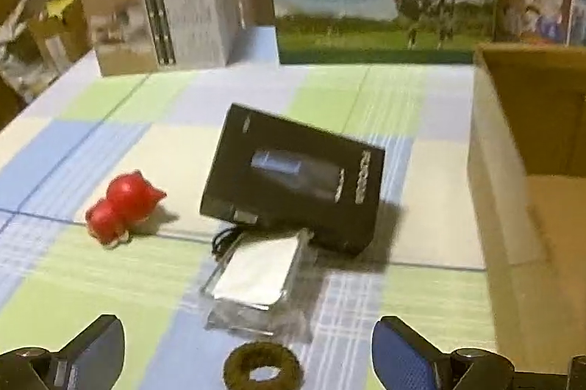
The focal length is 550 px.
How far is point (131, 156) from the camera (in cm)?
57.3
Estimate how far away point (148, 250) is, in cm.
45.7
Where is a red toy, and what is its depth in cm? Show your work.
Position in the image: (129, 201)
Edges: (96, 238), (146, 179)
Size in the image = sqrt((146 - 96)^2 + (238 - 179)^2) = 77 px
Real size: about 6.6 cm
Distance from the camera = focal length * real size / size in the image = 550 * 6.6 / 77 = 47.1 cm
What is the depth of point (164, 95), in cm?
67.4
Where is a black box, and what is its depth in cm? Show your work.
Position in the image: (276, 175)
Edges: (214, 157), (379, 206)
Size in the image = sqrt((379 - 214)^2 + (206 - 157)^2) = 172 px
Real size: about 12.5 cm
Distance from the camera = focal length * real size / size in the image = 550 * 12.5 / 172 = 40.0 cm
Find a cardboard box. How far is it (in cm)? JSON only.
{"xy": [158, 12], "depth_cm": 67.2}
